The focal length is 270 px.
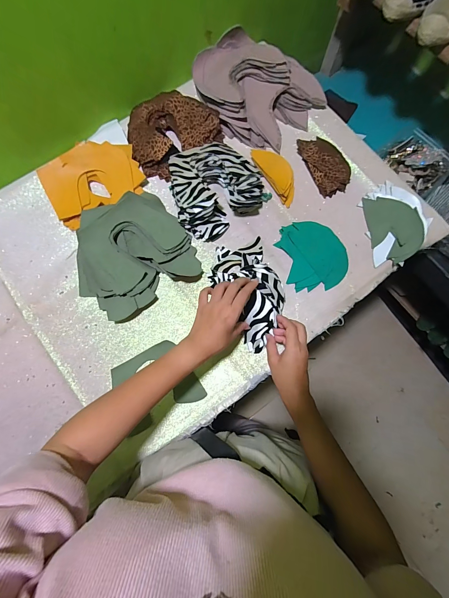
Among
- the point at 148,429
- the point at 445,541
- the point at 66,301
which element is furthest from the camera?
the point at 445,541

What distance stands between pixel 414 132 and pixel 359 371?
89.4 centimetres

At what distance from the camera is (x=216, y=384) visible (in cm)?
48.8

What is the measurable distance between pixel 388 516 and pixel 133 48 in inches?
64.46

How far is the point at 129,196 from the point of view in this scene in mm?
509

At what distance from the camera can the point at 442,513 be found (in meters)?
1.033

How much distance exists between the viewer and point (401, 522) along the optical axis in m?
1.037

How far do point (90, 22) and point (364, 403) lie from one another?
140.2cm

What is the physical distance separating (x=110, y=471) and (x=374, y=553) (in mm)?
375

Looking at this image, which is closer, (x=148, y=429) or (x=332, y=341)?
(x=148, y=429)

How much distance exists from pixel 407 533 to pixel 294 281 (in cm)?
119.2

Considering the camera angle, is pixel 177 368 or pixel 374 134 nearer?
pixel 177 368

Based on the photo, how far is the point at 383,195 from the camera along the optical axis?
1.799 feet

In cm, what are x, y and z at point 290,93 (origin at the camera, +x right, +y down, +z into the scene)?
(14.0, -43.6, 58.4)

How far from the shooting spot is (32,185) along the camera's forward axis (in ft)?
1.854

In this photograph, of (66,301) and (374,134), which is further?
(374,134)

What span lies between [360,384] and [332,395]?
0.129 metres

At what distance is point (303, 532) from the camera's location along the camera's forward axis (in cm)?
21.1

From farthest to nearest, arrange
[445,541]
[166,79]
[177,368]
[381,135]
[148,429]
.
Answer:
[445,541] > [381,135] > [166,79] > [148,429] > [177,368]

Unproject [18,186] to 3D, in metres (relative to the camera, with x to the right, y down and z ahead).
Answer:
(-0.428, -0.232, 0.572)

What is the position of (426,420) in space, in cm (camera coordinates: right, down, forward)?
(82.5, 49.9, 112.0)

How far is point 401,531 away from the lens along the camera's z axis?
3.405 feet

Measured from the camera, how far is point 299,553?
197mm
